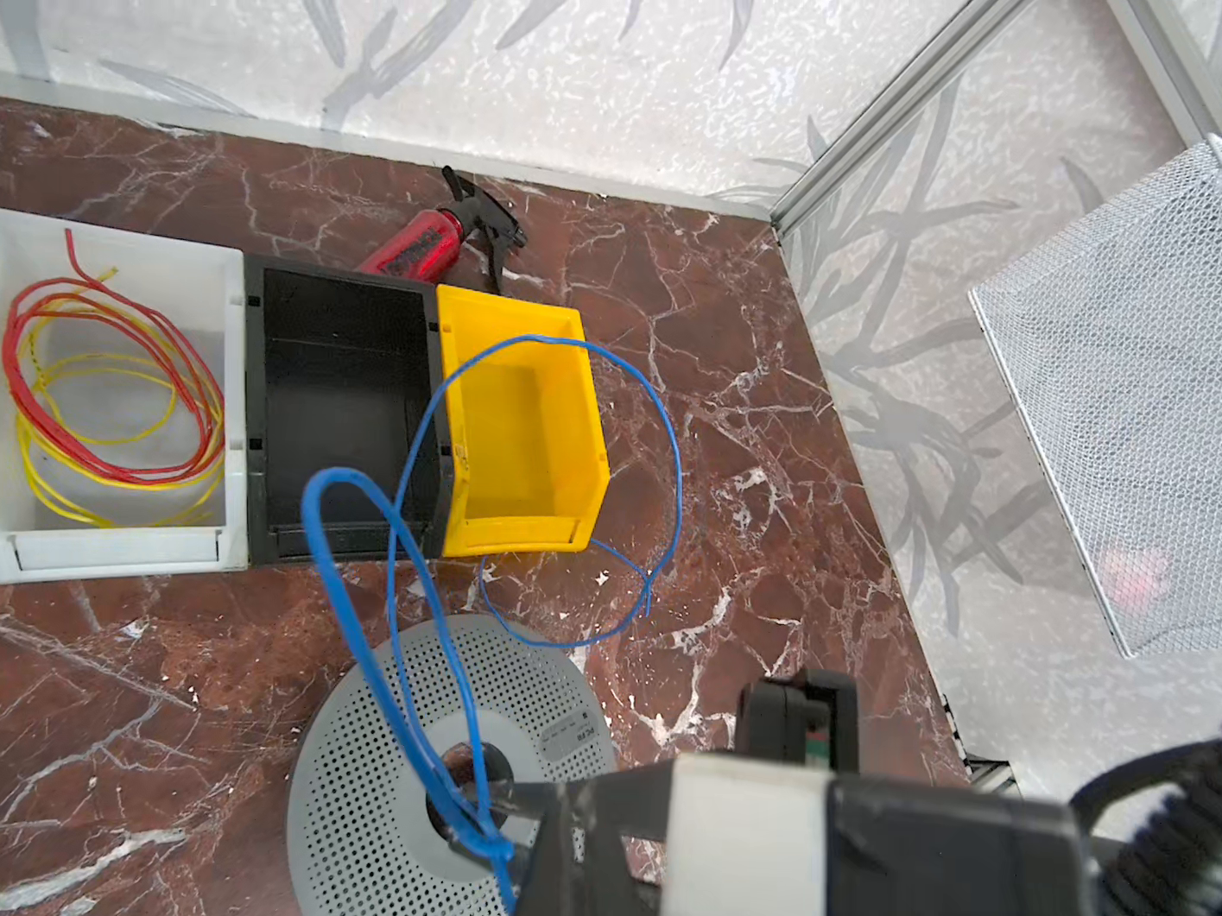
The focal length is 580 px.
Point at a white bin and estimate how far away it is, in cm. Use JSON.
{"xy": [183, 277], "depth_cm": 36.0}
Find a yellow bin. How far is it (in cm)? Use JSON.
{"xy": [528, 446], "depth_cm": 51.1}
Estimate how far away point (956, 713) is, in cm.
74.0
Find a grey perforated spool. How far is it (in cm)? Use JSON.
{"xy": [402, 911], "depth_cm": 31.8}
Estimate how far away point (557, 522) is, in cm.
45.5
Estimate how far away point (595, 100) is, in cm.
59.3
